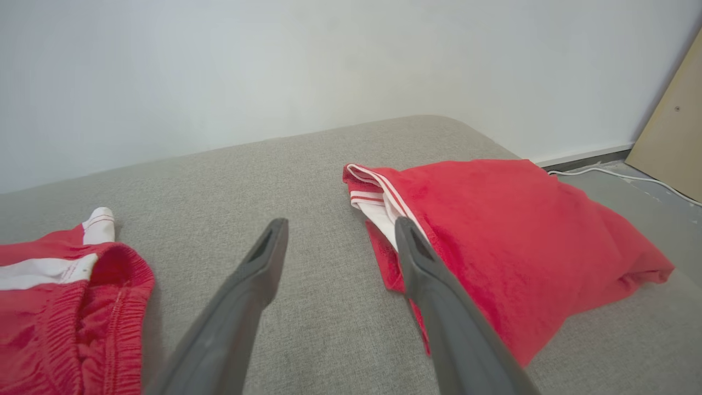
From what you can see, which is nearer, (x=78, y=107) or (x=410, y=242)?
(x=410, y=242)

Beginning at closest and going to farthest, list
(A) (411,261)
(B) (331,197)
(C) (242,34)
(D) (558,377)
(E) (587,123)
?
(A) (411,261), (D) (558,377), (B) (331,197), (C) (242,34), (E) (587,123)

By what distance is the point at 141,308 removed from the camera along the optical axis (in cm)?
16.4

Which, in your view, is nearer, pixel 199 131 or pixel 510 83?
pixel 199 131

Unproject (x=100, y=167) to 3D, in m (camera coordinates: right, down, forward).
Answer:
(-0.478, -0.057, 0.505)

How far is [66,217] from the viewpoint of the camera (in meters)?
0.266

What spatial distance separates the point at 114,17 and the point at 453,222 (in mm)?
554

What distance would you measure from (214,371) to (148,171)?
0.363 metres

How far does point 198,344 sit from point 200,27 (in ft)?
1.686

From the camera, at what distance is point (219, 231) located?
0.770 ft

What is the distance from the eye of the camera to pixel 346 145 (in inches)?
14.25

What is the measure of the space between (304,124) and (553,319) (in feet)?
1.640

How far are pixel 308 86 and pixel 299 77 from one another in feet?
0.076

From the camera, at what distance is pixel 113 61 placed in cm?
41.8

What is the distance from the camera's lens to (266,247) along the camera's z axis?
0.090m

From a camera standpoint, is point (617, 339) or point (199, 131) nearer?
point (617, 339)

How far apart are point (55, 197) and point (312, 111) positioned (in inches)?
15.62

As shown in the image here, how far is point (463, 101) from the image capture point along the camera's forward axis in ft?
1.926

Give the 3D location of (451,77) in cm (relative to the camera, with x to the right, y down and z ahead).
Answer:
(21.0, -24.7, 55.0)

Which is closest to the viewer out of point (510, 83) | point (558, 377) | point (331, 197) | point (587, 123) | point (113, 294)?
point (558, 377)

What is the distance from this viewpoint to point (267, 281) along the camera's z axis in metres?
0.083

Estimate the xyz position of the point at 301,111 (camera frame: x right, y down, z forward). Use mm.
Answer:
(-94, -168, 530)

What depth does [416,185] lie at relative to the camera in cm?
22.4
